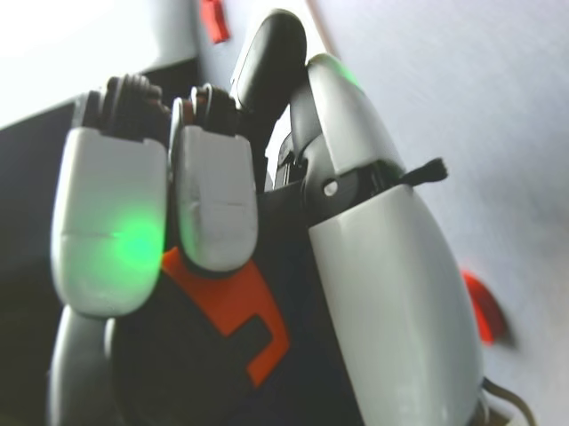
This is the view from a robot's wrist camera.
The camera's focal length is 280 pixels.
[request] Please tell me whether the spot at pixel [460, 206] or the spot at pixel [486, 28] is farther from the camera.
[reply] The spot at pixel [460, 206].
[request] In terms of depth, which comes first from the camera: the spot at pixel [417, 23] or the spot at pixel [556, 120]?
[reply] The spot at pixel [556, 120].
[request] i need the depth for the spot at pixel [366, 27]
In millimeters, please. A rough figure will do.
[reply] 166 millimeters.
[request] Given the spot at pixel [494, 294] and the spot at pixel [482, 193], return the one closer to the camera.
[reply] The spot at pixel [482, 193].
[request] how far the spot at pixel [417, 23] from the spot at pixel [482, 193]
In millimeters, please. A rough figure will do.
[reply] 97 millimeters.
